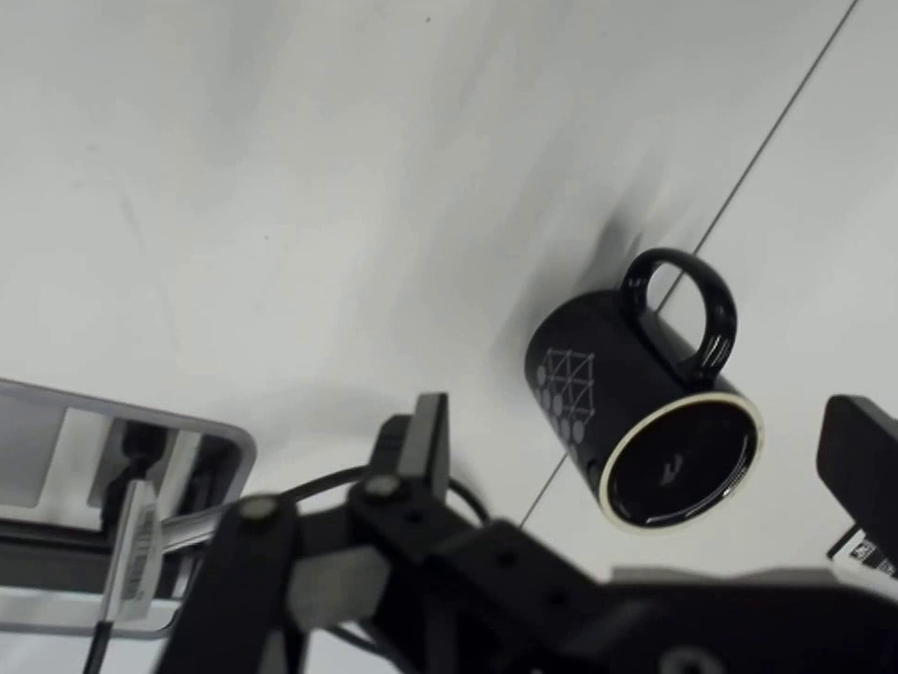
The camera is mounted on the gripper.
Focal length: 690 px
Give me the width of the black mug @ (622, 399), please. No need to be exact.
~9 cm.
How far into the scene is the black mug @ (622, 399), counting from the camera? No need to be exact.
~30 cm.
